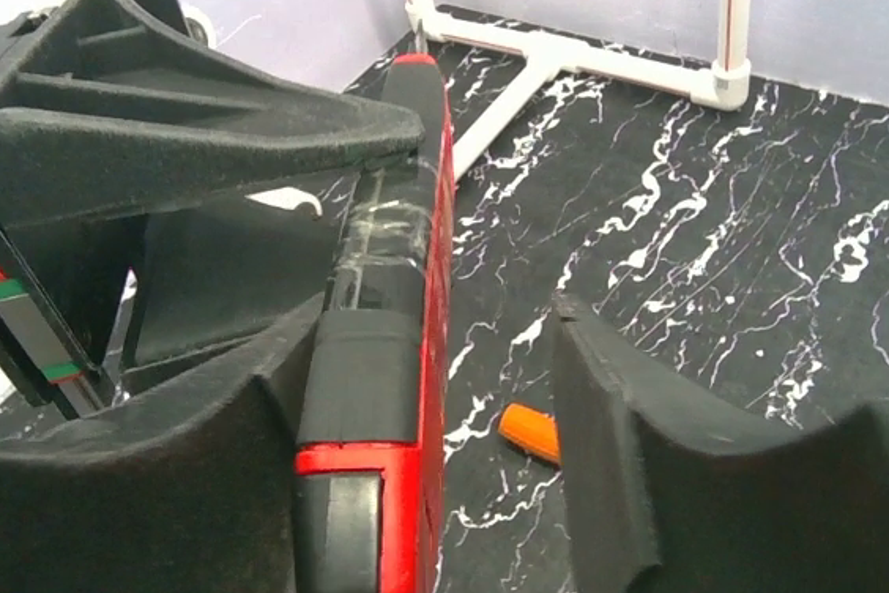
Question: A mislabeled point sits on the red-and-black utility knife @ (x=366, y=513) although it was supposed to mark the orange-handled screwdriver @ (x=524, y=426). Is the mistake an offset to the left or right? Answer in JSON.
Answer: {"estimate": "left"}

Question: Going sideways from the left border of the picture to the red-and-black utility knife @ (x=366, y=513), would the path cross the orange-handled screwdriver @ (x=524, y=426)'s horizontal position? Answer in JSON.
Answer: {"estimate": "no"}

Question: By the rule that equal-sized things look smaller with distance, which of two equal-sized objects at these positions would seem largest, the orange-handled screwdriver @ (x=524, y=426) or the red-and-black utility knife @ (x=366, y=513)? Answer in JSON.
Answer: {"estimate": "the red-and-black utility knife"}

